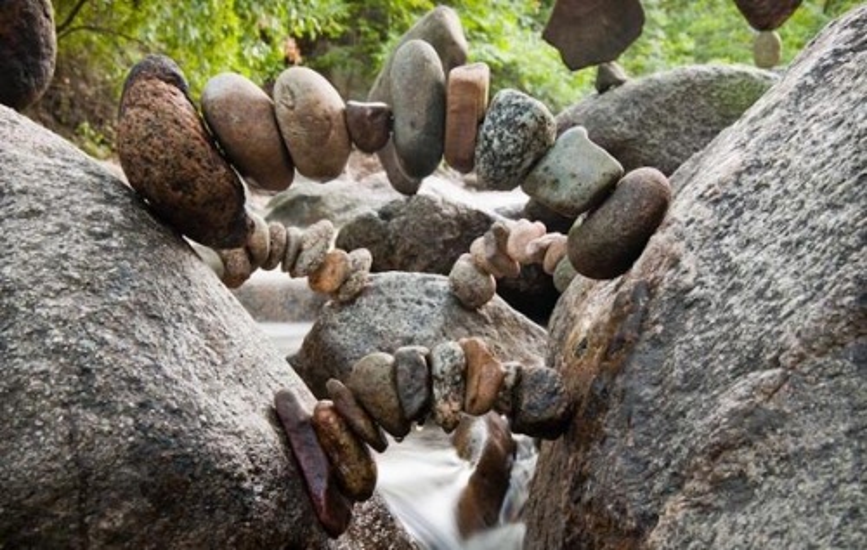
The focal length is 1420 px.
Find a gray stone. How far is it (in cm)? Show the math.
Pixel: (408, 327)
Opposite edges: (304, 339), (540, 327)
Apparent size = √((540 − 304)² + (339 − 327)²) = 236 px
Physical size ≈ 45.0 cm
Distance from the camera = focal length × physical size ÷ apparent size = 1420 × 45.0 ÷ 236 = 270.8 cm
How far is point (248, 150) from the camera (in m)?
1.725
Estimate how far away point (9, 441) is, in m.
1.411
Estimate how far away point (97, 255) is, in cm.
155.3
